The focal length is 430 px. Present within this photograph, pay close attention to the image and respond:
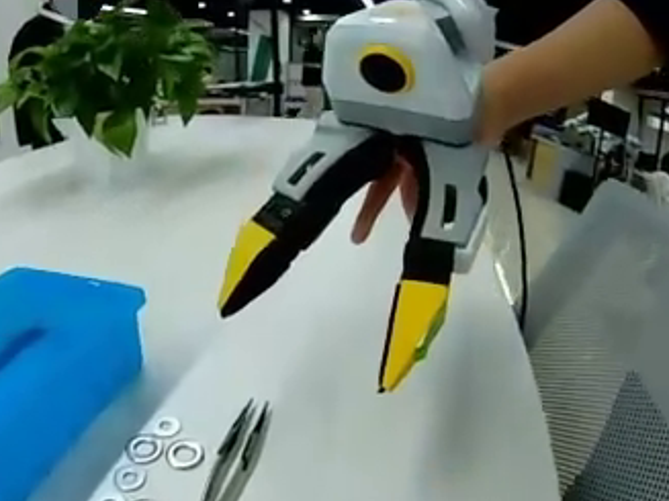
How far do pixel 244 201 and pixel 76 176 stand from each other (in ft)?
1.257

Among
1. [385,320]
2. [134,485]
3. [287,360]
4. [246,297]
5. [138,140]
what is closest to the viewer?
[134,485]

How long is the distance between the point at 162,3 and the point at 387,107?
59.5 cm

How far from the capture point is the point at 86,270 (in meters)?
0.356

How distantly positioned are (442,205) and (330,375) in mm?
129

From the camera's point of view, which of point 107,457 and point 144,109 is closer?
point 107,457

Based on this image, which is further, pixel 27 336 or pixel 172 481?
pixel 27 336

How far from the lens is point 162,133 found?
4.099 ft

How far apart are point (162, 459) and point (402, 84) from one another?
214 millimetres

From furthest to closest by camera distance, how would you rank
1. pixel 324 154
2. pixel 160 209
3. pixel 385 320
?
pixel 160 209, pixel 385 320, pixel 324 154

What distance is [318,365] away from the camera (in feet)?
0.890

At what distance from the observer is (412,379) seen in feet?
0.888

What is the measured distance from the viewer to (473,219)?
192 mm

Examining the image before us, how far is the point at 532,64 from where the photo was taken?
0.802ft

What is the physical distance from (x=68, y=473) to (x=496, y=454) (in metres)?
0.232

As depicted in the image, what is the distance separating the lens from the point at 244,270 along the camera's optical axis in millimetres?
206

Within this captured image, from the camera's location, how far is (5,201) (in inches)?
22.56

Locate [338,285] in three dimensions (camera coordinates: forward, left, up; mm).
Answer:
(379, -4, -30)

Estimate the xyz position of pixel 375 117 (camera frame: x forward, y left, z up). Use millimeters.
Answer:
(219, -24, 70)

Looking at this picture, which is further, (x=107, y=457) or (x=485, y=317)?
(x=485, y=317)

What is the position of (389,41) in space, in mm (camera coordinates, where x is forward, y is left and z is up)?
(178, -29, 94)

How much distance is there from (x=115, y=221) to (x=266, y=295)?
0.259 m

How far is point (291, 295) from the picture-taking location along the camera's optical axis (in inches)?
13.85
